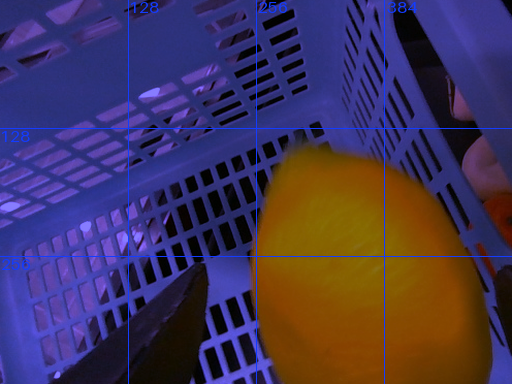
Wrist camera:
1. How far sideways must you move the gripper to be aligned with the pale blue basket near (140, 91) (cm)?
Measured sideways from the fingers, the position of the pale blue basket near (140, 91) is 11.3 centimetres to the left.
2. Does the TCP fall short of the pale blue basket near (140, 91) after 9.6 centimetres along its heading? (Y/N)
Y
